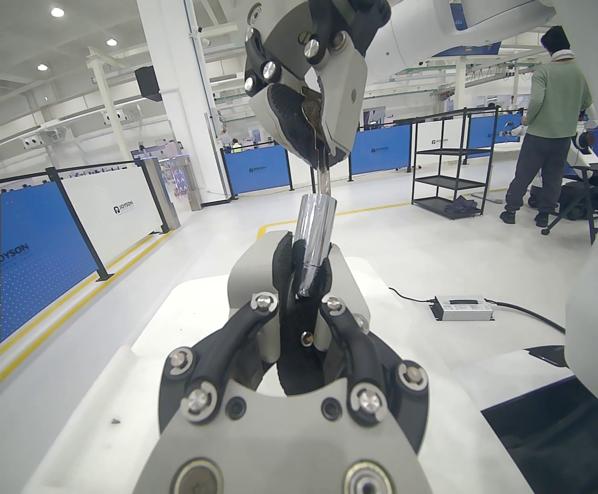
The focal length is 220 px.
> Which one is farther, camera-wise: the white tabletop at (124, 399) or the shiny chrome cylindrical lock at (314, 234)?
The white tabletop
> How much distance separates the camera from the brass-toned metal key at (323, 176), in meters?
0.125m
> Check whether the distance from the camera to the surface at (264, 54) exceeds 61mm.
Yep
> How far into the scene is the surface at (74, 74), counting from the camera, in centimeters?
424.0cm
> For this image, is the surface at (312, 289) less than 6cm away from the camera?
Nope
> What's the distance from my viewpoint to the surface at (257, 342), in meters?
0.083m
